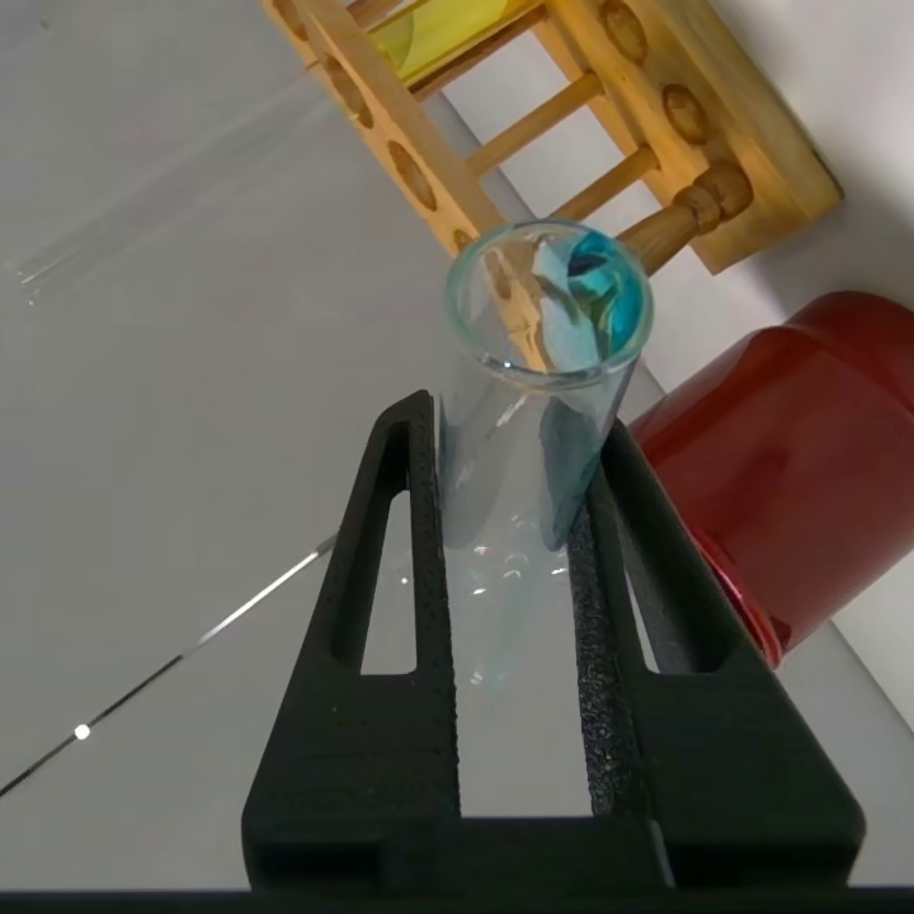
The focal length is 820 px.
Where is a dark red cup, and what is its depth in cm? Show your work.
Location: (819, 442)
Endpoints: (741, 341), (902, 556)
Apparent size = √((902 − 741)² + (556 − 341)²) = 269 px
Actual size ≈ 7.4 cm
Depth = focal length × actual size / apparent size = 820 × 7.4 / 269 = 22.6 cm
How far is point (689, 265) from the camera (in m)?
0.321
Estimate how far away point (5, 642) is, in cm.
40.4
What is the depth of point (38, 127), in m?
0.408
